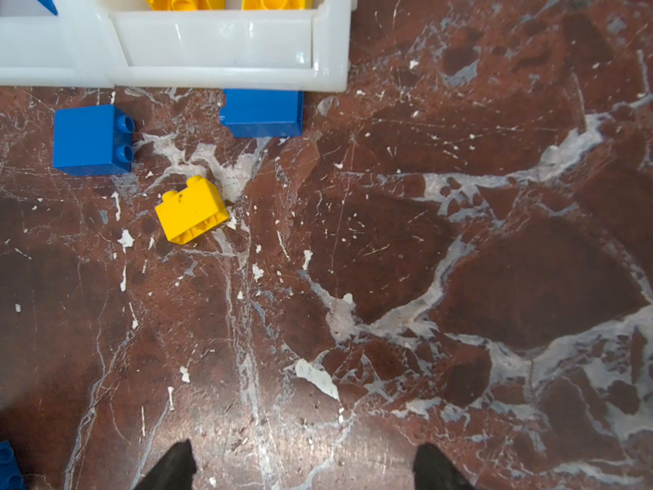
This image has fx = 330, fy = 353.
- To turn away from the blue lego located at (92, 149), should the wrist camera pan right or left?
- Right.
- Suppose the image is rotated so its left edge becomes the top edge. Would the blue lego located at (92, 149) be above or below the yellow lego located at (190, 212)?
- Above.
